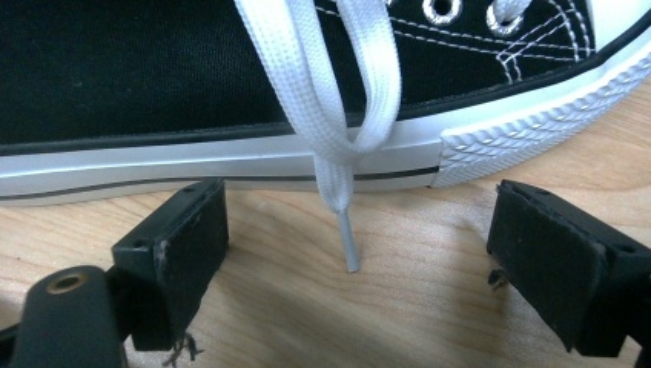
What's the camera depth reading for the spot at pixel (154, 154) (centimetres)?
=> 9
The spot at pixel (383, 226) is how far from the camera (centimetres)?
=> 11
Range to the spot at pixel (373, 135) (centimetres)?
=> 7
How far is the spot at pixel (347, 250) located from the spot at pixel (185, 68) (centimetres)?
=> 6
